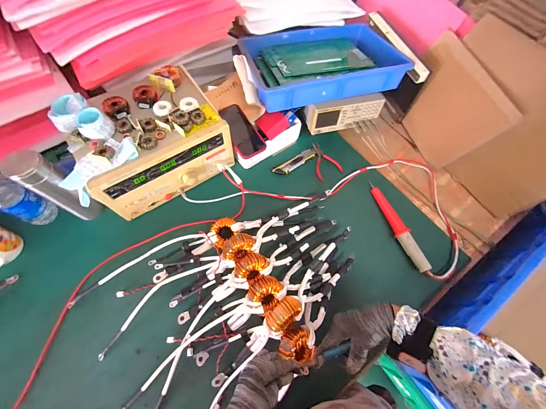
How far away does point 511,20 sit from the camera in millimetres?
550

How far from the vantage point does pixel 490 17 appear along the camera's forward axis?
0.58m

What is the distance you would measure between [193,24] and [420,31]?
664mm

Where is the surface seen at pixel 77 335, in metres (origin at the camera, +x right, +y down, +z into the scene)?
(-0.406, 0.274, 0.485)

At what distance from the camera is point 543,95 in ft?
1.81

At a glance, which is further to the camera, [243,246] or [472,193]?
[472,193]

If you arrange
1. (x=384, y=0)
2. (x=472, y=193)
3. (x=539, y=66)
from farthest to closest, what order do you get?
(x=384, y=0), (x=472, y=193), (x=539, y=66)

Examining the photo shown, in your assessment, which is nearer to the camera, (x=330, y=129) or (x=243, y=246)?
(x=243, y=246)

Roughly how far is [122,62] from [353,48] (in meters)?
0.66

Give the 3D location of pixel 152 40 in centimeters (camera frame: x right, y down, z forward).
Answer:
(-29.6, -40.4, 57.5)

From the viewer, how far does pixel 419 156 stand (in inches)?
29.51

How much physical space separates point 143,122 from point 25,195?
0.30 meters

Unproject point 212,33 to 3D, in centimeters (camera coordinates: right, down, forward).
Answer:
(-16.8, -47.6, 64.9)

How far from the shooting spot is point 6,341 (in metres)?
0.49

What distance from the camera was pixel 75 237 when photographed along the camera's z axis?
0.61m

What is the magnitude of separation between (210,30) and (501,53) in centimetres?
75.7

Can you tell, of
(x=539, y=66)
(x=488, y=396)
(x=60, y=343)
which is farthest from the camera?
(x=539, y=66)

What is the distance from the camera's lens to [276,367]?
0.36m

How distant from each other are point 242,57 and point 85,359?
30.53 inches

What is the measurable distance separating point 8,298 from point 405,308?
2.603 feet

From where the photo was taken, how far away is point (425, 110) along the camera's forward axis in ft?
2.39

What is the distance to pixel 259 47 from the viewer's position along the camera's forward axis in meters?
0.70
